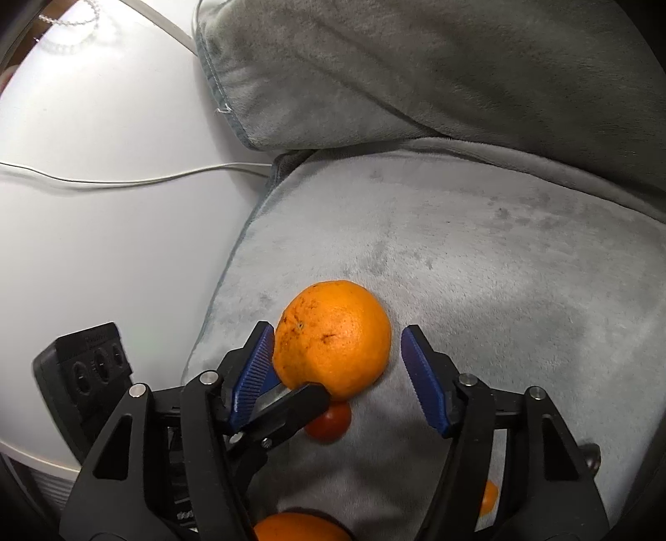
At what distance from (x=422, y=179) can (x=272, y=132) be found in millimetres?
141

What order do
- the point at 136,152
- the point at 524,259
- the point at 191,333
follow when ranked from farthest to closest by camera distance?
1. the point at 191,333
2. the point at 136,152
3. the point at 524,259

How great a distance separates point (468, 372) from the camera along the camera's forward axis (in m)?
0.120

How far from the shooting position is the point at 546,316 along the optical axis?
0.104 meters

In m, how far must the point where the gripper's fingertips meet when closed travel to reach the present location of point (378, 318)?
0.023

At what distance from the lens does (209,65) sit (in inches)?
6.73

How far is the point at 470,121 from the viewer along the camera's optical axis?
14.6 centimetres

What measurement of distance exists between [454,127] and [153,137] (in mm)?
279

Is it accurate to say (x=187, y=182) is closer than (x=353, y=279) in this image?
No

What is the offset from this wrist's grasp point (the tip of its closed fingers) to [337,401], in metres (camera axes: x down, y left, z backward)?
(0.049, -0.001, -0.012)

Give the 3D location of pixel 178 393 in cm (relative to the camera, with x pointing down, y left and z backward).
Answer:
(4.7, 5.6, -7.1)

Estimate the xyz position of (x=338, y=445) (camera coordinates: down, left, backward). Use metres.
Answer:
(0.123, -0.003, -0.140)

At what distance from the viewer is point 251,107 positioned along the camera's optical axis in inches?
7.72

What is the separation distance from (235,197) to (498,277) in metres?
0.279

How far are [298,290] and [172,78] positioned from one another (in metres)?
0.262

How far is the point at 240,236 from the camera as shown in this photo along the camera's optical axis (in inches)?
11.55

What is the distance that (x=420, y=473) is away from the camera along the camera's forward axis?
10.7 cm

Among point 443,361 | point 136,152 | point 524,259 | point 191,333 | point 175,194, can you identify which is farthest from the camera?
point 191,333

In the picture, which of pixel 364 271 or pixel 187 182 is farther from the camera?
pixel 187 182

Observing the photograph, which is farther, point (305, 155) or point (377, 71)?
point (305, 155)

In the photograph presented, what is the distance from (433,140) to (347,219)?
10.0 cm

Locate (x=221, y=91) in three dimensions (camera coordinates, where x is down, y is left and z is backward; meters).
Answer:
(-0.162, 0.107, -0.186)

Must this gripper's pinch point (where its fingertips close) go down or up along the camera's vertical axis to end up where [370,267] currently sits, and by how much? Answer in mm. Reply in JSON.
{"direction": "up", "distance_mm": 33}

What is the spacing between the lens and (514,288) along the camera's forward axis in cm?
12.1

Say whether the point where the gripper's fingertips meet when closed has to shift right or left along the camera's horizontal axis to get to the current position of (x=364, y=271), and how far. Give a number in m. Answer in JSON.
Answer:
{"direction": "right", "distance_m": 0.020}

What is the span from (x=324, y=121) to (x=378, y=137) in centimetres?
5.0

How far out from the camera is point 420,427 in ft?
0.399
